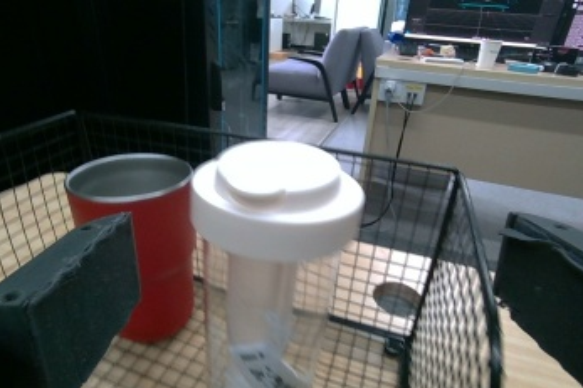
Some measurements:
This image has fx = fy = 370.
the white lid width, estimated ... 7.8 cm.
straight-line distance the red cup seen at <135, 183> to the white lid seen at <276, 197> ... 18.8 cm.
